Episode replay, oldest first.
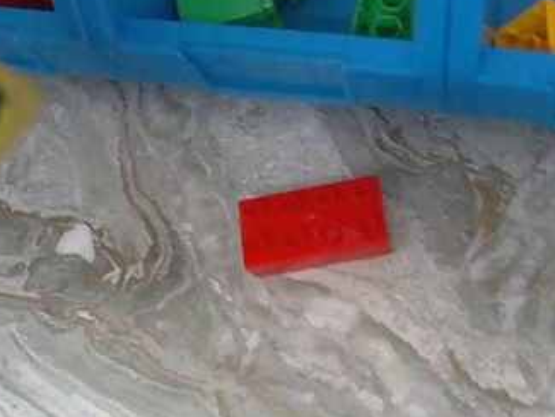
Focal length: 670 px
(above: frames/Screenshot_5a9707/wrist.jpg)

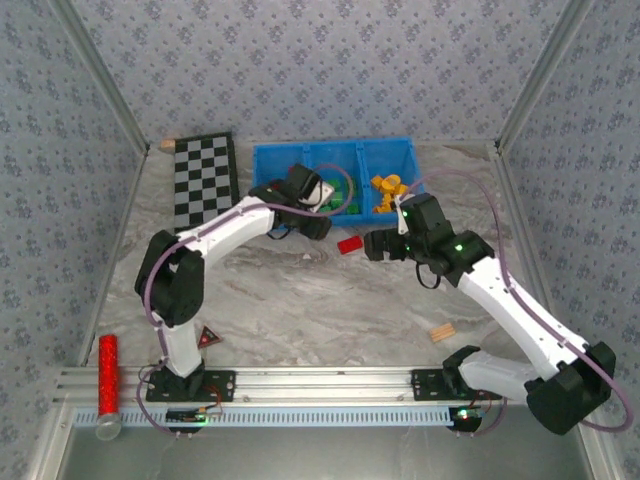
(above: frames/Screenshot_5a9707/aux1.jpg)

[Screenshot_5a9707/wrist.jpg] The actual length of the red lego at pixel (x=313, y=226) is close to 2.5 in.
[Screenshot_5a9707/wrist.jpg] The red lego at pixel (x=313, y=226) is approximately 1.4 in in width.
